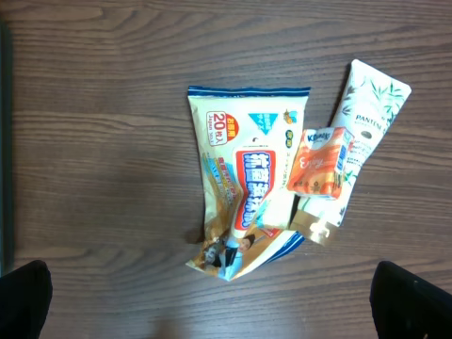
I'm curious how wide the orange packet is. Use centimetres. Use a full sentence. The orange packet is roughly 5.0 centimeters across.
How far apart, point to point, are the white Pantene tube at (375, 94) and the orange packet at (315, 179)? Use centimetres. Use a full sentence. The white Pantene tube at (375, 94) and the orange packet at (315, 179) sit about 12.0 centimeters from each other.
